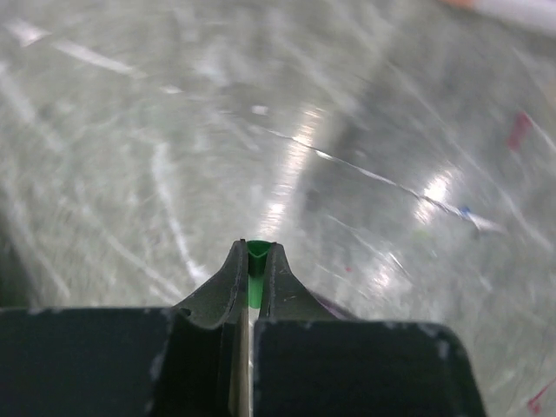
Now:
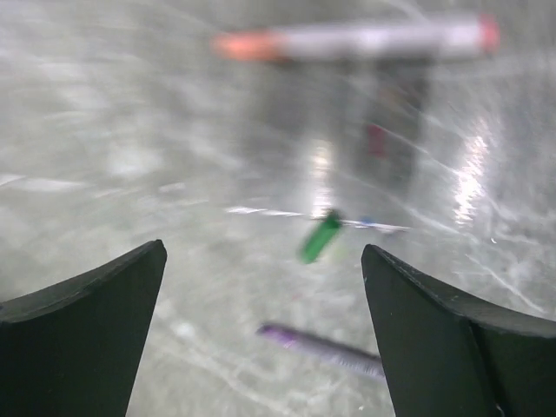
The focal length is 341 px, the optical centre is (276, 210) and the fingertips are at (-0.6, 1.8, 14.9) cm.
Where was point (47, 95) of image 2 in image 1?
out of view
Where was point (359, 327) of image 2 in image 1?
[403, 317]
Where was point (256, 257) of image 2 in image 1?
[328, 215]
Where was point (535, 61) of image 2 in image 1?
out of view
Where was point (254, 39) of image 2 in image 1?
out of view
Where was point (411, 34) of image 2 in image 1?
out of view
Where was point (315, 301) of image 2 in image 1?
[368, 279]
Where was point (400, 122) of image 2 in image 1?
[552, 119]
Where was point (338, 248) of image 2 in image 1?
[421, 231]
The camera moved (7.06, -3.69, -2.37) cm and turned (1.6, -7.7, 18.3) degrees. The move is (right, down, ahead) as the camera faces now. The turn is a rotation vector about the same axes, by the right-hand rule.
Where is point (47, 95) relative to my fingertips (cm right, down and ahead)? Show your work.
Same point in image 1: out of view, so can't triangulate
Estimated depth ≈ 22.5 cm
Right of the camera ≈ -15.4 cm
Down from the camera ≈ -7.7 cm
Offset = (right, down, depth) − fingertips = (-15.4, -7.7, 22.5) − (-0.6, 1.8, 14.9) = (-14.8, -9.5, 7.6) cm
Between the fingers? no
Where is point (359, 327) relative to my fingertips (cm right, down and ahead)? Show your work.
Same point in image 1: (403, 317)
Lens distortion: small
Corrected for the turn = (403, 317) rotated by (-1.6, 7.7, -18.3) degrees = (491, 279)
Disparity in x = 491 − 359 = 132 px
Pixels from centre = 491 − 276 = 215 px
Depth = (focal length × move right − pixels from centre × move ahead) ÷ disparity = (341 × 7.06 − 215 × (-2.37)) ÷ 132 = (2407.46 − (-509.55)) ÷ 132 = 2917.01 ÷ 132 = 22.1 cm
Right of the camera = (x − centre x) × depth ÷ focal length = (359 − 276) × 22.1 ÷ 341 = 5.4 cm
Down from the camera = (y − centre y) × depth ÷ focal length = (327 − 210) × 22.1 ÷ 341 = 7.6 cm
Offset = (right, down, depth) − fingertips = (5.4, 7.6, 22.1) − (-0.6, 1.8, 14.9) = (6.0, 5.8, 7.2) cm
Between the fingers? no
